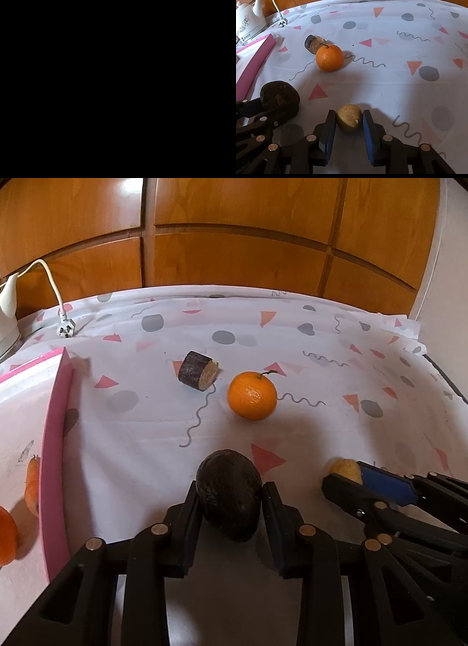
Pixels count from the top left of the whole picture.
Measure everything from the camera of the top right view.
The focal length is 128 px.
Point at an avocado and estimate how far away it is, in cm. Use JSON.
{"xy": [279, 95], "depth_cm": 12.6}
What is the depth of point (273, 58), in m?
0.24
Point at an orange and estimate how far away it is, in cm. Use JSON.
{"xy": [329, 57], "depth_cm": 16.8}
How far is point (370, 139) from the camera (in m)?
0.08
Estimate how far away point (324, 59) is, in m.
0.17
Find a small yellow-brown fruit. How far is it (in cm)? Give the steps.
Position in the image: (349, 117)
Edges: (349, 104), (349, 133)
Span in the image = 133 - 104 = 29 px
Physical span ~ 2.7 cm
Distance from the camera = focal length * physical span / span in the image = 128 * 2.7 / 29 = 11.9 cm
